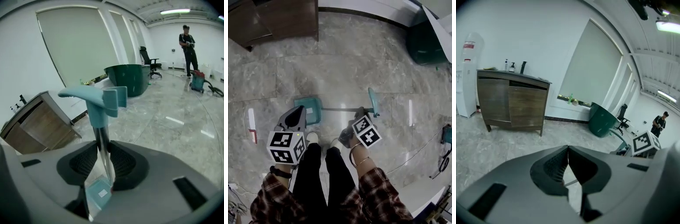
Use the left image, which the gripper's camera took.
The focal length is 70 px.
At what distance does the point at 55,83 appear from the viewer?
771 mm

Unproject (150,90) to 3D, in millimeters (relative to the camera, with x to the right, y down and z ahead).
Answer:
(918, -488, 1433)

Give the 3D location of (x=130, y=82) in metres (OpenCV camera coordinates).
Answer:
(0.343, -0.520, 1.131)

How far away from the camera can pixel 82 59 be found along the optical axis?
1.02m

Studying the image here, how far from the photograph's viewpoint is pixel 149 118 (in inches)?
34.34

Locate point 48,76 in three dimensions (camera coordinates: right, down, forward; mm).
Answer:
(-946, -539, 656)

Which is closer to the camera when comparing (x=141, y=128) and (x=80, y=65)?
(x=141, y=128)

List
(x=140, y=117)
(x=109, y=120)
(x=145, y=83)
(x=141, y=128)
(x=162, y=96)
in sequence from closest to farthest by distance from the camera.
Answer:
1. (x=141, y=128)
2. (x=140, y=117)
3. (x=109, y=120)
4. (x=162, y=96)
5. (x=145, y=83)

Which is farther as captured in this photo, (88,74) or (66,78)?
(88,74)

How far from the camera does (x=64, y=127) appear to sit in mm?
656

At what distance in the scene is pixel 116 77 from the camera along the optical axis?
110.9 cm

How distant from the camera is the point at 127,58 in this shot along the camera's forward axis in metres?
1.61

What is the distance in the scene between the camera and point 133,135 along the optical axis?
740 mm

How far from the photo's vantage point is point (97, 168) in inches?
20.93

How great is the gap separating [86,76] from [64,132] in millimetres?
1143

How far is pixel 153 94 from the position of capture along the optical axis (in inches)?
50.39

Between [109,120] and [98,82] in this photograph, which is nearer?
[109,120]

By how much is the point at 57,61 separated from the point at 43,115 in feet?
3.25

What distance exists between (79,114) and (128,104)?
38.93 inches

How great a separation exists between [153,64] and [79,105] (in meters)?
2.67

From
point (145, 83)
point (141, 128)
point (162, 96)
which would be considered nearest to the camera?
point (141, 128)

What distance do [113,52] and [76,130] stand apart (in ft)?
6.81

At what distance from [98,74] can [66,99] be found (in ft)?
2.96
